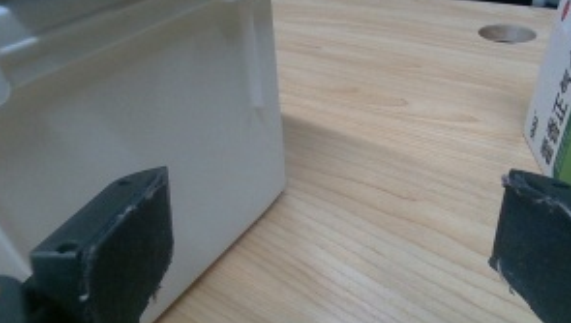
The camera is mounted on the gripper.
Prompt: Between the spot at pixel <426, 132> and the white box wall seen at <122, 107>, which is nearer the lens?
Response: white box wall seen at <122, 107>

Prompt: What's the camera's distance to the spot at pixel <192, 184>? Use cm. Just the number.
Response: 16.5

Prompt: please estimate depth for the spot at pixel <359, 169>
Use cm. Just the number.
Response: 24.9

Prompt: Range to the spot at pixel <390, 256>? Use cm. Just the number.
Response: 19.5

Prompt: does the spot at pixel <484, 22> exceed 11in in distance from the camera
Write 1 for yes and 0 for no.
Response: 1

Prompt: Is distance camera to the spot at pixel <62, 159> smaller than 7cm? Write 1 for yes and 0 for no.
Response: 0

